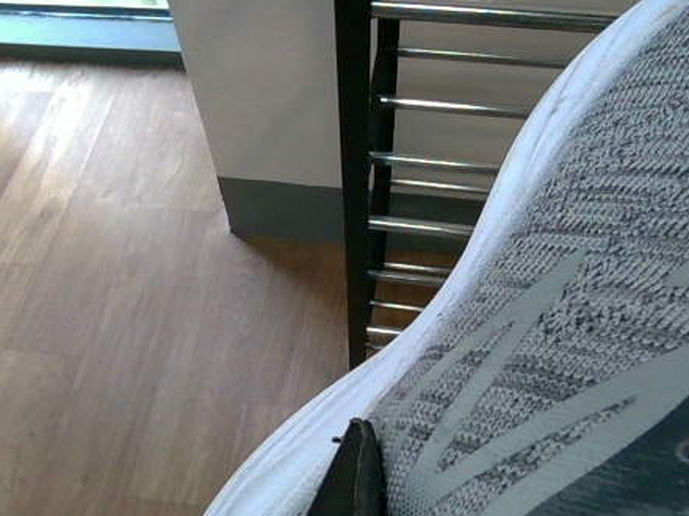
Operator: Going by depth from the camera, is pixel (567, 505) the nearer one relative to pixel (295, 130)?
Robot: Yes
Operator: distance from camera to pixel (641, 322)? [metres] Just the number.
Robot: 0.086
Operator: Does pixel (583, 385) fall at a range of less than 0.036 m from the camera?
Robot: No
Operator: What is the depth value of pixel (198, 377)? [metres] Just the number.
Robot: 0.702
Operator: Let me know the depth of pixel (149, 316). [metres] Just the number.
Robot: 0.752
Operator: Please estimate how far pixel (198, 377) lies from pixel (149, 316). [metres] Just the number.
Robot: 0.108
